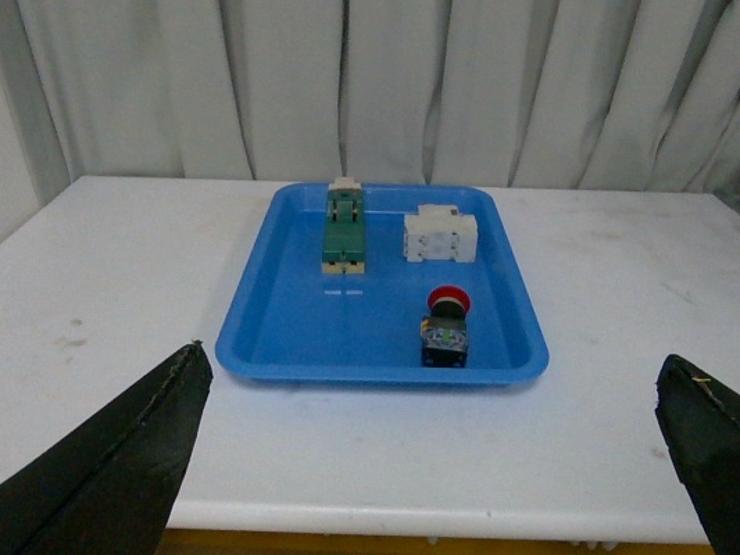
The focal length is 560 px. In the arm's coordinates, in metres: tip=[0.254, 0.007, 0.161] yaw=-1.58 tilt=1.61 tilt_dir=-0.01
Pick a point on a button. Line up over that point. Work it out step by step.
Button: pixel (446, 325)
Spot straight below the gripper: below the image
Gap right in the image ≈ 0.054 m
Gap up in the image ≈ 0.287 m
Image right, in the arm's axes = (cos(yaw), sin(yaw)) = (cos(-1.58), sin(-1.58)) = (-0.009, -1.000)
Image up, in the arm's axes = (-sin(yaw), cos(yaw)) = (1.000, -0.009)
Move = gap right * image right + gap up * image up = 0.054 * (-0.009, -1.000) + 0.287 * (1.000, -0.009) = (0.287, -0.057) m
Target = tip + move = (0.254, 0.007) + (0.287, -0.057) = (0.541, -0.050) m
Distance to move = sqrt(0.287^2 + (-0.057)^2) = 0.293 m
Lined up before the move (within 0.02 m)? 0.293 >= 0.02, so no
